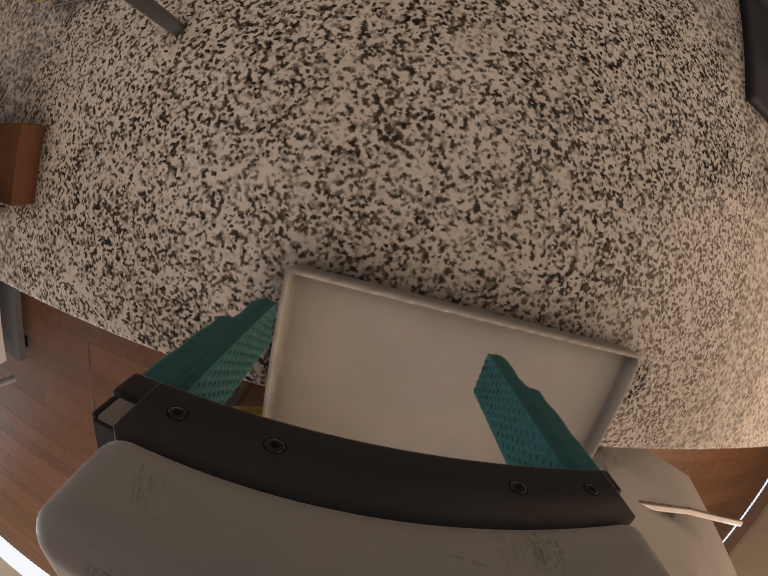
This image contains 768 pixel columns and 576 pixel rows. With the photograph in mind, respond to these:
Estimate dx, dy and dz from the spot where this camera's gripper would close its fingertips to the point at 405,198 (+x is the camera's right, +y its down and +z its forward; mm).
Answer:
(25, -125, 188)

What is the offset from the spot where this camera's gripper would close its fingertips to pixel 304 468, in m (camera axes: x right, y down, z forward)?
(-0.012, 0.001, -0.124)

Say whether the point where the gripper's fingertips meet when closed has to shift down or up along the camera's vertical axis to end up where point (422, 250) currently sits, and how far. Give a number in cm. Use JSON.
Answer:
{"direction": "up", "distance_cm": 7.1}

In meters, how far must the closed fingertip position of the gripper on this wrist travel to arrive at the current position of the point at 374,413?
0.267

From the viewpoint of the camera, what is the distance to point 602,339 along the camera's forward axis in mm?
409

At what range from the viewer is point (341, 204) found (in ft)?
1.223

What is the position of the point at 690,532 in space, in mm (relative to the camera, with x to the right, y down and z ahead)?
(598, 477, 411)

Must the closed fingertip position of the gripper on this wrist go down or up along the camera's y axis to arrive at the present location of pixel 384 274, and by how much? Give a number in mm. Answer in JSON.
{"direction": "up", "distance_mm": 46}

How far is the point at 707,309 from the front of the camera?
40.1 cm

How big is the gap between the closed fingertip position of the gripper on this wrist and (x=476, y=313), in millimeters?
214

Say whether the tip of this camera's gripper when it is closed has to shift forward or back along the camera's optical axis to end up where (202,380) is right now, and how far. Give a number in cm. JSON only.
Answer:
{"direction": "back", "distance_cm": 8.7}

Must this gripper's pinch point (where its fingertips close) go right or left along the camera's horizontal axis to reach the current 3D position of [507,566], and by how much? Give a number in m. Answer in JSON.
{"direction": "right", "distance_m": 0.022}

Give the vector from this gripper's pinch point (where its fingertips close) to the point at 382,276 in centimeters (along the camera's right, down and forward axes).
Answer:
(0.1, -4.4, 20.7)

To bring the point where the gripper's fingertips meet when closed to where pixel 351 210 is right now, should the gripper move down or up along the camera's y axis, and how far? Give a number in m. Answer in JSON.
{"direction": "up", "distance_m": 0.113}

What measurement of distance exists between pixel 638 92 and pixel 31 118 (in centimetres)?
87.4

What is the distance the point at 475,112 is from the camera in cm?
35.0

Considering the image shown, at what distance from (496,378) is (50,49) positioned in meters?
0.725

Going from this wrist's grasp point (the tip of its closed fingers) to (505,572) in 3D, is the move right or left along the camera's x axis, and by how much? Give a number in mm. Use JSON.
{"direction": "right", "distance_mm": 21}

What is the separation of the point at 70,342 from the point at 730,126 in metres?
2.259

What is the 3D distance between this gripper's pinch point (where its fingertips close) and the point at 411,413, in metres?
0.270
